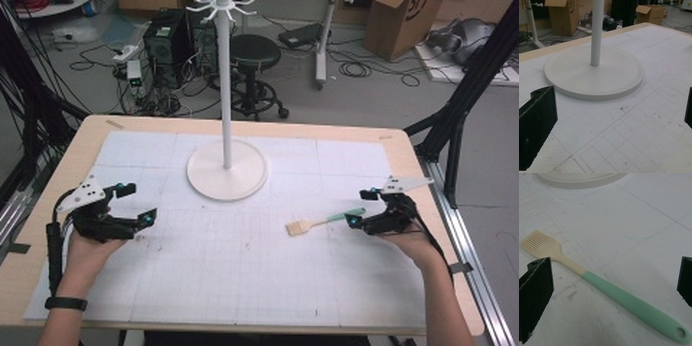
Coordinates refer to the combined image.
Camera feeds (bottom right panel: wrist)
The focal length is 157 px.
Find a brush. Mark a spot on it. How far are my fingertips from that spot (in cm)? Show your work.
Where the fingertips would meet: pixel (611, 268), depth ≈ 11.2 cm
Brush: pixel (608, 292), depth ≈ 14.9 cm
Ahead = object depth - fingertip depth = 14.9 - 11.2 = 3.7 cm
Right of the fingertips ≈ 0.1 cm
Down from the fingertips ≈ 2.5 cm
Total distance = √(ahead² + right² + down²) = √(3.7² + 0.1² + 2.5²) = 4.5 cm
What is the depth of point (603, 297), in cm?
14.8
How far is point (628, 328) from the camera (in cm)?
12.9
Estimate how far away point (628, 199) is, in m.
0.24
